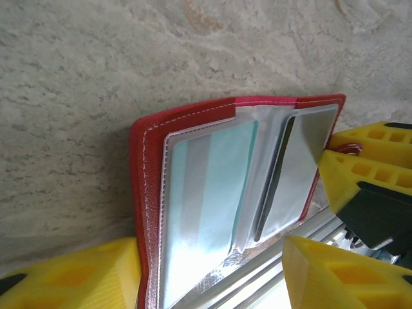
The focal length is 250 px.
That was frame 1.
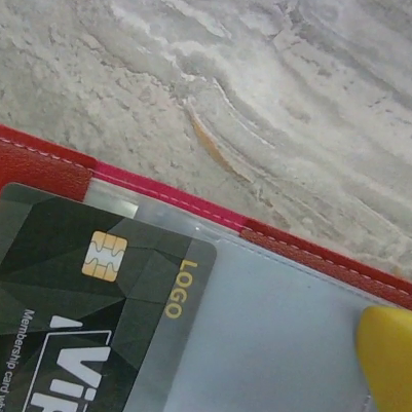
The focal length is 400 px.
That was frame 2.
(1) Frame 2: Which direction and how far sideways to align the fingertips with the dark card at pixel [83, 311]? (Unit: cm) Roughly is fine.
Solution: Left by 2 cm.
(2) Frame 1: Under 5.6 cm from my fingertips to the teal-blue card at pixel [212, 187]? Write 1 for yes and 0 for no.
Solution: 1
